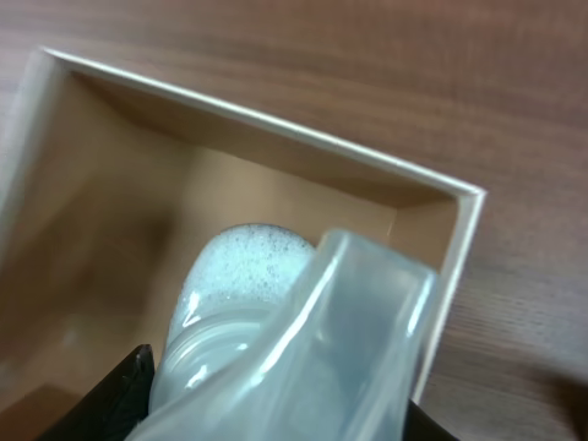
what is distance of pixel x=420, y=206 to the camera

21.5 centimeters, roughly.

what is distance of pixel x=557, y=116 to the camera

26.7 centimeters, roughly.

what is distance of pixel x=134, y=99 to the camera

17.9 centimeters, roughly.

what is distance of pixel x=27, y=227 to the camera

17.3 centimeters, roughly.

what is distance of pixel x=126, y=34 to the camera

25.7 centimeters, roughly.

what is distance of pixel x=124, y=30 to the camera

25.7 centimeters, roughly.

